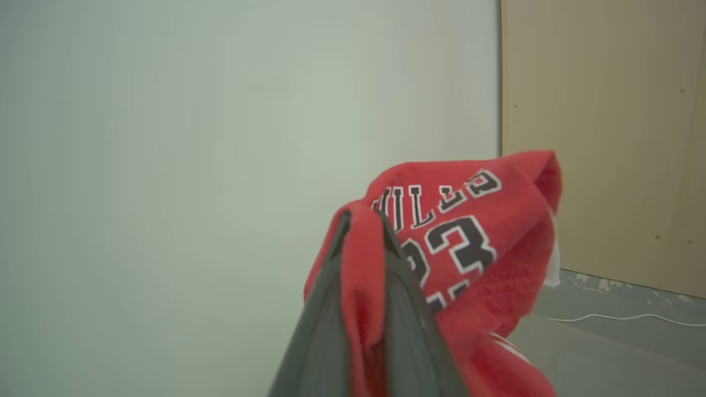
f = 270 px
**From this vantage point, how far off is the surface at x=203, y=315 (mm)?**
Approx. 415 millimeters.

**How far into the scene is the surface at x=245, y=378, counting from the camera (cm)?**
Approx. 46.9 centimeters.

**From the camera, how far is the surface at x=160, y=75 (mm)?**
Approx. 348 millimeters.

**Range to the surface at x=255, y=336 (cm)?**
Approx. 48.0 centimeters.

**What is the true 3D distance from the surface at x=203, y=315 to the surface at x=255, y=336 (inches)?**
Approx. 4.3 inches.

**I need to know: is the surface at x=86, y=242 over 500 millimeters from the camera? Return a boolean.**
False

